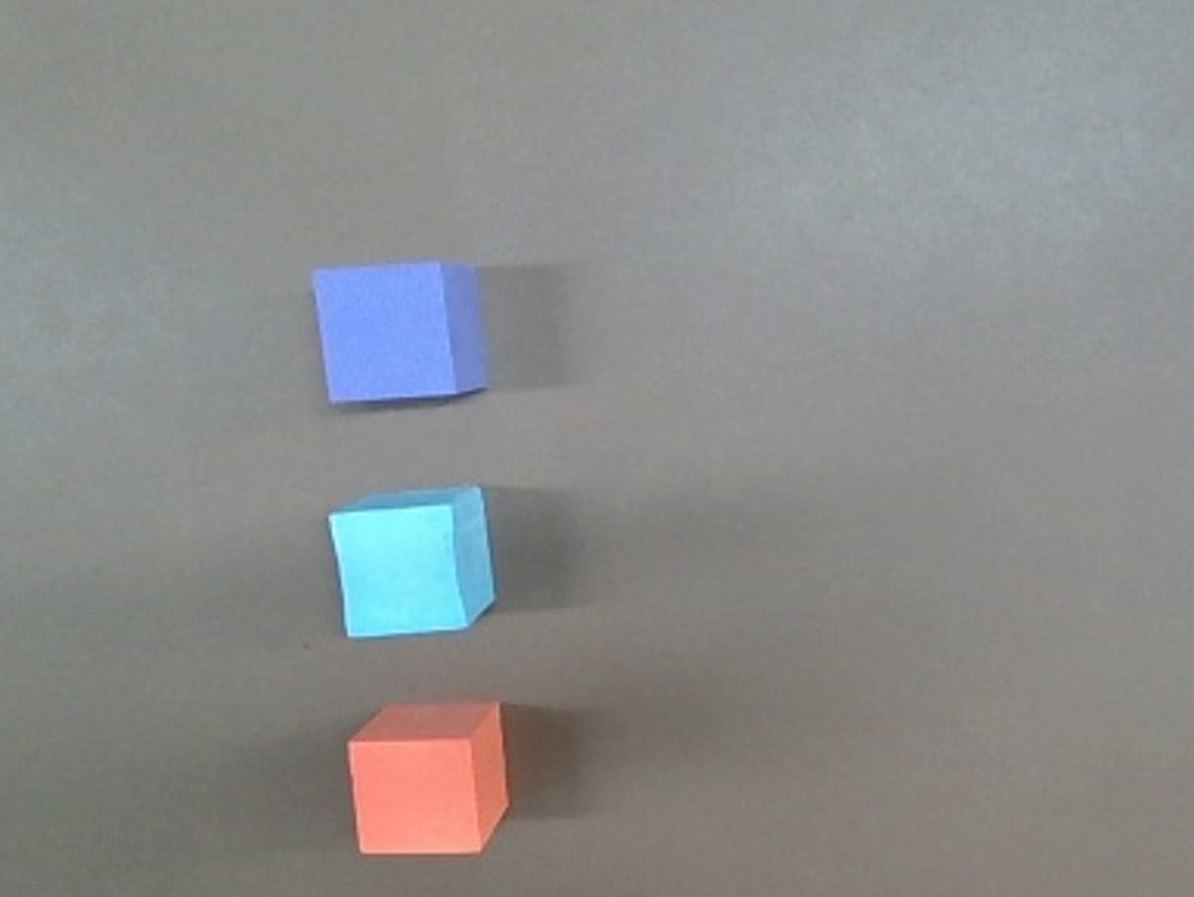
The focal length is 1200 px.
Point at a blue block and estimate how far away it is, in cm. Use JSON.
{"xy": [410, 550], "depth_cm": 56.1}
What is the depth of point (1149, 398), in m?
0.601
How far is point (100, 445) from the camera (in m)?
0.622
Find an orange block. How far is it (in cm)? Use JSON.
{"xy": [432, 793], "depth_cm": 60.0}
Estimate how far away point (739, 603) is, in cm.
63.4
